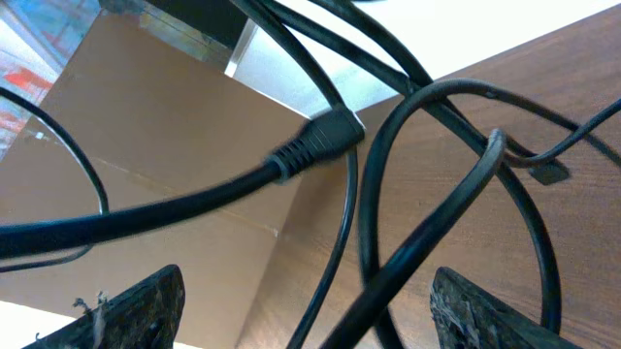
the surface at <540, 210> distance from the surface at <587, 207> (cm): 4.5
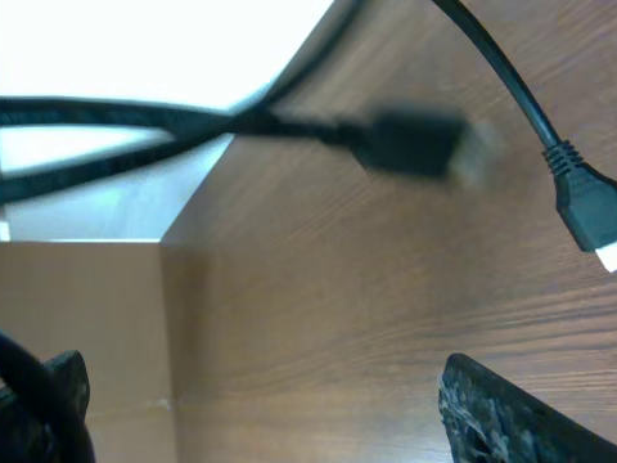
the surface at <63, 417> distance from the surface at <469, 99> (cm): 35.3
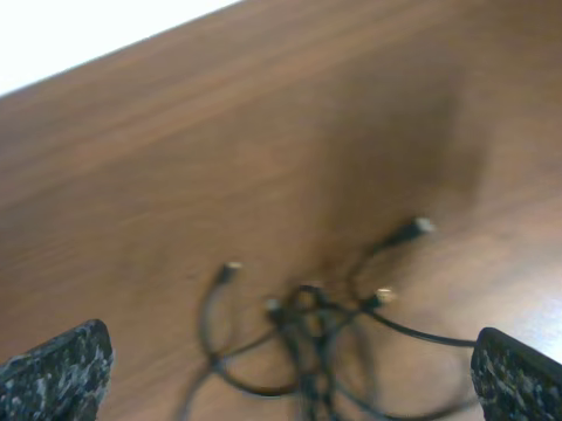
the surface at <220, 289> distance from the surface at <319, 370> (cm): 13.5
